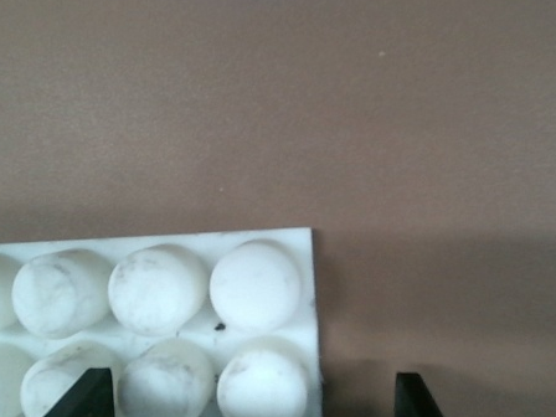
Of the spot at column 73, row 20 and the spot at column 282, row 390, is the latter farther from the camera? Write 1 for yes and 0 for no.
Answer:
0
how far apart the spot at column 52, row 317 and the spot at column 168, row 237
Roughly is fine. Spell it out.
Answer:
forty-two millimetres
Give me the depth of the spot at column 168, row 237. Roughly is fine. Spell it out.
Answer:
one hundred sixty millimetres
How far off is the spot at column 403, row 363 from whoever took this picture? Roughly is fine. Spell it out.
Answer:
one hundred fifty-six millimetres
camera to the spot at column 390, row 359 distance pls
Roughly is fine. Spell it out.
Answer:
one hundred fifty-seven millimetres
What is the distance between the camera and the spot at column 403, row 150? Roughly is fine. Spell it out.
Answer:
one hundred fifty-four millimetres
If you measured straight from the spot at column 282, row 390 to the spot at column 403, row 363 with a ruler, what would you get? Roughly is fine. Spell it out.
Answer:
forty-three millimetres
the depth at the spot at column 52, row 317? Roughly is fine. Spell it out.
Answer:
one hundred forty-seven millimetres
